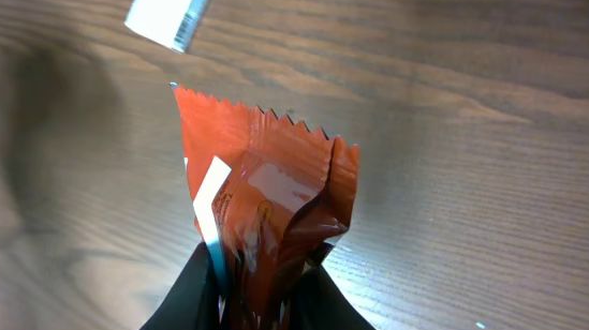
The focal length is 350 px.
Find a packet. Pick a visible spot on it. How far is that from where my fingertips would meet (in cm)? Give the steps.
Where the fingertips would meet: at (245, 270), depth ≈ 9.5 cm
Packet: at (283, 201), depth ≈ 7.4 cm
Ahead = object depth - fingertip depth = 7.4 - 9.5 = -2.1 cm
Right of the fingertips ≈ 0.8 cm
Down from the fingertips ≈ -2.2 cm
Straight-line distance = sqrt(ahead^2 + right^2 + down^2) = sqrt((-2.1)^2 + 0.8^2 + (-2.2)^2) = 3.1 cm
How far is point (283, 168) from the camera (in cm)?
7.9
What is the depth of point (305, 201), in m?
0.073
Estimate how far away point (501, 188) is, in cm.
23.3
